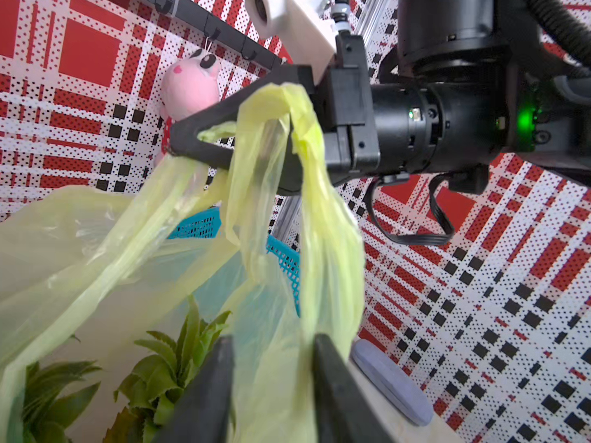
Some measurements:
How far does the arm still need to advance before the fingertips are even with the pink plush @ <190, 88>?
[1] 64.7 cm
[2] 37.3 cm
[2] 37.3 cm
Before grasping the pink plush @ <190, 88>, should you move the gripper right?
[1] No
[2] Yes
[1] No
